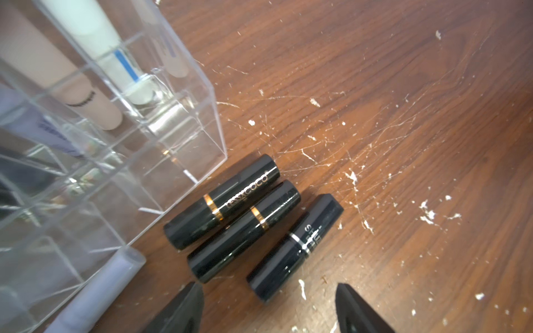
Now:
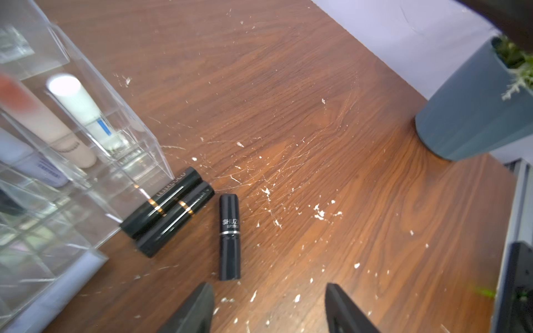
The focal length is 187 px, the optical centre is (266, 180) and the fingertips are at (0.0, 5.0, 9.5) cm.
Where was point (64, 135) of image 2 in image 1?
[67, 75]
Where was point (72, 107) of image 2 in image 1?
[71, 25]
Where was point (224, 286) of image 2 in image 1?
[295, 310]
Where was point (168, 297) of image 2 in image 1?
[223, 319]
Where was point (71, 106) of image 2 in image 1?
[70, 23]
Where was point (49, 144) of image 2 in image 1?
[47, 92]
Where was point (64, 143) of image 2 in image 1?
[72, 91]
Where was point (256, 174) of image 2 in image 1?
[337, 150]
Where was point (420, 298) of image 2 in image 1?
out of view
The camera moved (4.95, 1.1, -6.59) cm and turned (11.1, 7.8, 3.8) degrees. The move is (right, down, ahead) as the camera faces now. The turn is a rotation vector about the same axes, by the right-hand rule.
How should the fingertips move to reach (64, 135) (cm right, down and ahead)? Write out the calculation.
Match in image 1: (67, 75)
Lens distortion: small
Without the rotation = (67, 75) rotated by (-11.1, -7.8, -3.8) degrees = (19, 120)
Disparity in x = 19 − 64 = -45 px
Pixels from centre = 19 − 266 = -247 px
Depth = (focal length × move right − pixels from centre × move ahead) / disparity = (187 × 4.95 − (-247) × (-6.59)) / (-45) = (925.65 − 1627.73) / (-45) = -702.08 / (-45) = 15.6 cm
Right of the camera = (x − centre x) × depth / focal length = (64 − 266) × 15.6 / 187 = -16.9 cm
Down from the camera = (y − centre y) × depth / focal length = (135 − 180) × 15.6 / 187 = -3.8 cm
Offset = (right, down, depth) − fingertips = (-16.9, -3.8, 15.6) − (0.0, 5.0, 9.5) = (-16.9, -8.8, 6.1) cm
Between the fingers? no
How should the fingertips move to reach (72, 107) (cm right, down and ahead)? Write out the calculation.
Match in image 1: (71, 25)
Lens distortion: small
Without the rotation = (71, 25) rotated by (-11.1, -7.8, -3.8) degrees = (32, 73)
Disparity in x = 32 − 72 = -40 px
Pixels from centre = 32 − 266 = -234 px
Depth = (focal length × move right − pixels from centre × move ahead) / disparity = (187 × 4.95 − (-234) × (-6.59)) / (-40) = (925.65 − 1542.06) / (-40) = -616.41 / (-40) = 15.4 cm
Right of the camera ≈ -16.0 cm
Down from the camera ≈ -5.7 cm
Offset = (right, down, depth) − fingertips = (-16.0, -5.7, 15.4) − (0.0, 5.0, 9.5) = (-16.0, -10.7, 5.9) cm
Between the fingers? no
